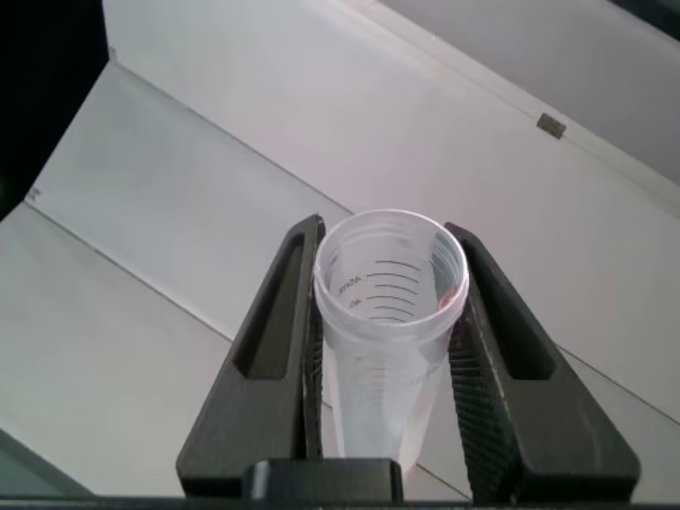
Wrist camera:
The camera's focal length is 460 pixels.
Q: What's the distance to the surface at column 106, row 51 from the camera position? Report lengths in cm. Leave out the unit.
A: 114.2
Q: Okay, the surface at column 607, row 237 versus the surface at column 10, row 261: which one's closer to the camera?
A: surface at column 607, row 237
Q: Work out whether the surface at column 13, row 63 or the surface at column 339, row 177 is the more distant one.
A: surface at column 13, row 63
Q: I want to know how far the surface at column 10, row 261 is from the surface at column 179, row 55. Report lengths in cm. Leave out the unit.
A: 71.3
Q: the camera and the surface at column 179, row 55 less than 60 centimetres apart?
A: No
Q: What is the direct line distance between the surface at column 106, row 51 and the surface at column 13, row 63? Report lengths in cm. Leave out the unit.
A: 113.1
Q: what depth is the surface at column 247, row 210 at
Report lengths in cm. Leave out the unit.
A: 114.2
